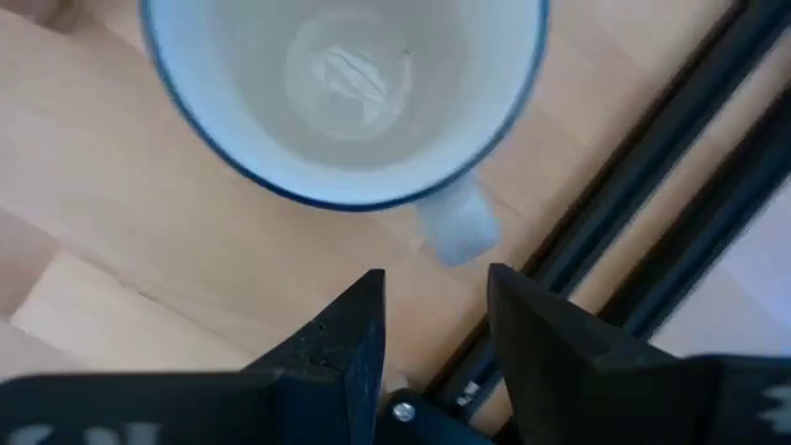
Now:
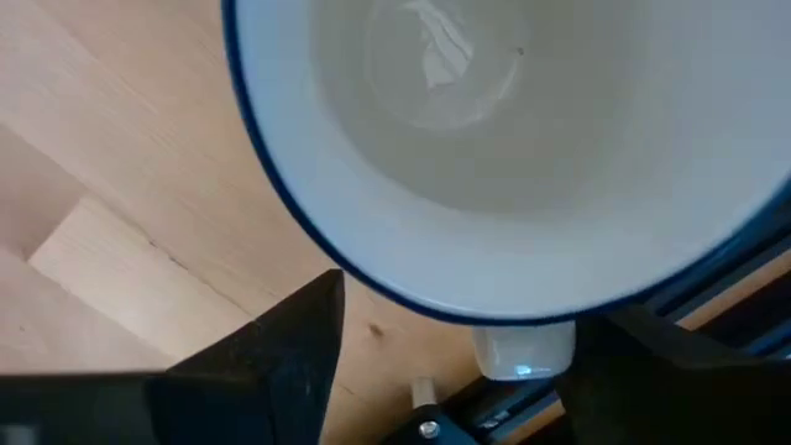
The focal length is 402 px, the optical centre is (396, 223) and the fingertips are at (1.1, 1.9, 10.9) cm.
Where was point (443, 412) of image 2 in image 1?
[417, 396]
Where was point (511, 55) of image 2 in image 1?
[402, 58]
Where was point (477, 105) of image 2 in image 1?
[393, 104]
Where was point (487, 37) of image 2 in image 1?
[383, 54]
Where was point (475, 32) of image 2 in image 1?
[375, 55]
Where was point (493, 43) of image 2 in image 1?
[388, 56]
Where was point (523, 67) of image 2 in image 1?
[413, 61]
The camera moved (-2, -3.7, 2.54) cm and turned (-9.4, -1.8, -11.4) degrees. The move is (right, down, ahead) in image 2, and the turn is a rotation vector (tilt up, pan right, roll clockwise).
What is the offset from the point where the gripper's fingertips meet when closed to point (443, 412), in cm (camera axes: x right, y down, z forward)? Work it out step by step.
In image 1: (417, 396)
Lens distortion: small
With the camera's turn undone = (417, 396) rotated by (9.4, 1.8, 11.4) degrees = (402, 325)
Parallax in y = 325 - 412 = -87 px
Pixels from centre = 325 - 223 = 102 px
Depth = (focal length · move down - pixels from centre · move ahead) / parallax = (402 · (-3.7) - 102 · 2.54) / (-87) = (-1487.4 - 259.08) / (-87) = -1746.48 / (-87) = 20.1 cm
Right of the camera = (x - centre x) · depth / focal length = (443 - 396) · 20.1 / 402 = 2.4 cm
Down from the camera = (y - centre y) · depth / focal length = (412 - 223) · 20.1 / 402 = 9.5 cm
Offset = (right, down, depth) - fingertips = (2.4, 9.5, 20.1) - (1.1, 1.9, 10.9) = (1.3, 7.6, 9.2) cm
Between the fingers? no
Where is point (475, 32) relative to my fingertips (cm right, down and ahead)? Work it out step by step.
In image 1: (375, 55)
Lens distortion: small
With the camera's turn undone = (375, 55) rotated by (9.4, 1.8, 11.4) degrees = (430, -28)
Parallax in y = -28 - 32 = -60 px
Pixels from centre = -28 - 223 = -251 px
Depth = (focal length · move down - pixels from centre · move ahead) / parallax = (402 · (-3.7) - (-251) · 2.54) / (-60) = (-1487.4 - (-637.54)) / (-60) = -849.86 / (-60) = 14.2 cm
Right of the camera = (x - centre x) · depth / focal length = (475 - 396) · 14.2 / 402 = 2.8 cm
Down from the camera = (y - centre y) · depth / focal length = (32 - 223) · 14.2 / 402 = -6.7 cm
Offset = (right, down, depth) - fingertips = (2.8, -6.7, 14.2) - (1.1, 1.9, 10.9) = (1.7, -8.6, 3.3) cm
Between the fingers? no
